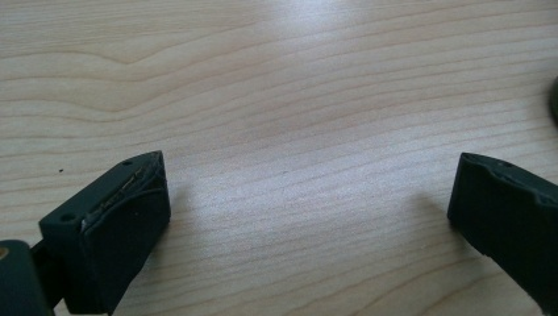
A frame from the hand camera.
Quick one: depth of pixel (x=255, y=194)? I need it in meters. Leave out the unit.

0.099

Can you tell how far pixel (x=115, y=298) is from the camera? I need it in meters. Leave out the unit.

0.062

What's the length of the vector from pixel (x=255, y=194) to pixel (x=115, y=298)? I need it in meters. Leave out the unit.

0.050

Find the distance between pixel (x=69, y=52) and the camera. I need it in meters. Leave out the unit.

0.127

